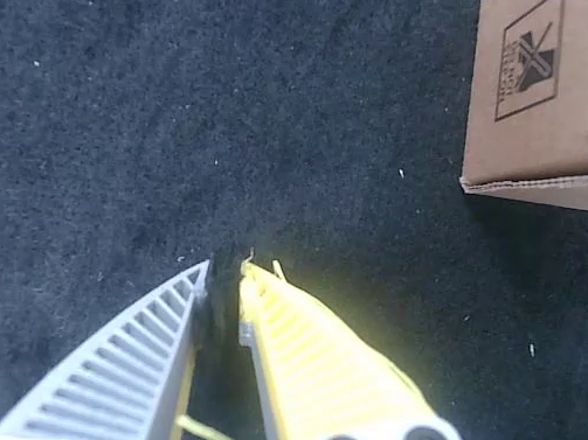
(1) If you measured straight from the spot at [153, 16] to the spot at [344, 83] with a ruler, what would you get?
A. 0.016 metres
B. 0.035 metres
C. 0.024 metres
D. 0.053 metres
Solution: D
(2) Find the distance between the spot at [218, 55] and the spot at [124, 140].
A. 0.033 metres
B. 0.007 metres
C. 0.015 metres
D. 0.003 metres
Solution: A
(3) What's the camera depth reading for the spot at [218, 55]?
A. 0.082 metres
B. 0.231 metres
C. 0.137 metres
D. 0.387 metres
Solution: C
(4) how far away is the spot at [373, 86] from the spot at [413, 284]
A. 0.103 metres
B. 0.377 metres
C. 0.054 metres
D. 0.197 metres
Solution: C
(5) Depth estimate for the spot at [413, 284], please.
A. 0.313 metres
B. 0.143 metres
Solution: B
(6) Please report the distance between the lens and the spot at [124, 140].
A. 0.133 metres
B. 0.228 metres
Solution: A
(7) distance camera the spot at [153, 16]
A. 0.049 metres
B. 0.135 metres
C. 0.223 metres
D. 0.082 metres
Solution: B
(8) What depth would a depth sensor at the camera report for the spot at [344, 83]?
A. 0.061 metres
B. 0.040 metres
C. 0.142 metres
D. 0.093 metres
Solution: C
